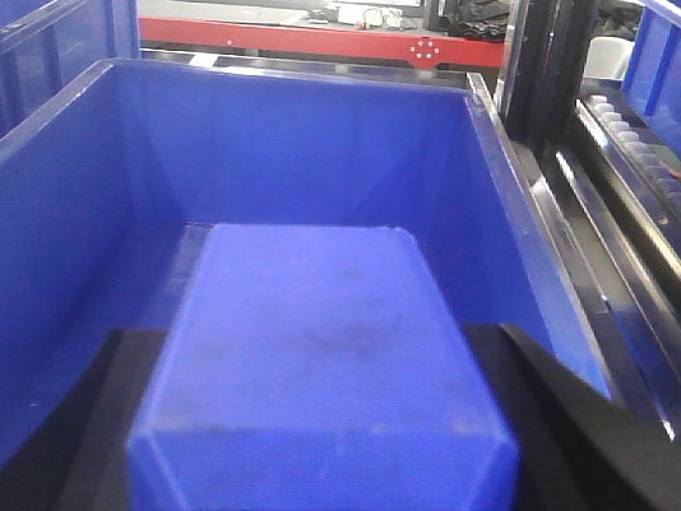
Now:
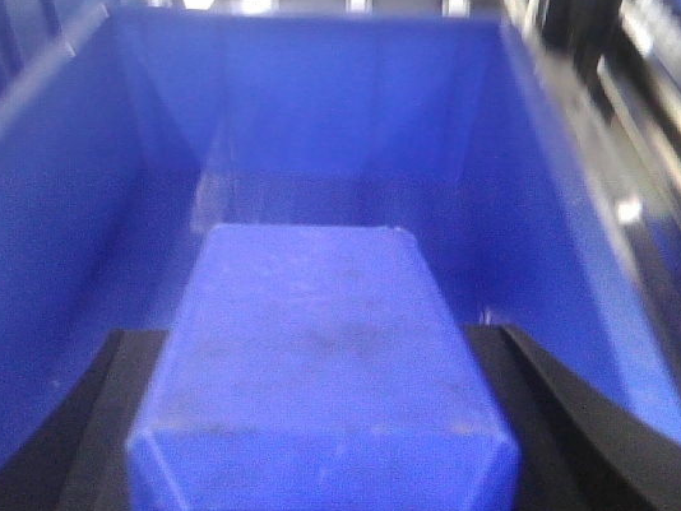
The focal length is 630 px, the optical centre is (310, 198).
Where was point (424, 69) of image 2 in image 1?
[398, 137]
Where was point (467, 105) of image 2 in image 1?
[436, 172]
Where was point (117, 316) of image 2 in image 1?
[95, 346]
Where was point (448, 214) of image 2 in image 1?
hidden
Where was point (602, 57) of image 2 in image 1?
[559, 154]
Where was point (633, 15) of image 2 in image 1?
[586, 117]
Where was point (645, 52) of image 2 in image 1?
[598, 149]
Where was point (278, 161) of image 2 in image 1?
[259, 217]
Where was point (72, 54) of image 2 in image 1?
[79, 96]
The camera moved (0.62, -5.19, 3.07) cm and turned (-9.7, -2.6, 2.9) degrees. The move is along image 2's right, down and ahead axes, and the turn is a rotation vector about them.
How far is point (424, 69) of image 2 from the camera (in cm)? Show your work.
In image 1: (398, 137)
Lens distortion: small
Corrected for the turn = (398, 137) rotated by (9.7, 2.6, -2.9) degrees = (425, 20)
Disparity in y = 20 − 69 = -49 px
Pixels from centre = 20 − 198 = -178 px
Depth = (focal length × move down − pixels from centre × move ahead) / disparity = (630 × (-5.19) − (-178) × 3.07) / (-49) = (-3269.7 − (-546.46)) / (-49) = -2723.24 / (-49) = 55.6 cm
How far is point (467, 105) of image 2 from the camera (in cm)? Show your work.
In image 1: (436, 172)
Lens distortion: small
Corrected for the turn = (436, 172) rotated by (9.7, 2.6, -2.9) degrees = (465, 55)
Disparity in y = 55 − 105 = -50 px
Pixels from centre = 55 − 198 = -143 px
Depth = (focal length × move down − pixels from centre × move ahead) / disparity = (630 × (-5.19) − (-143) × 3.07) / (-50) = (-3269.7 − (-439.01)) / (-50) = -2830.69 / (-50) = 56.6 cm
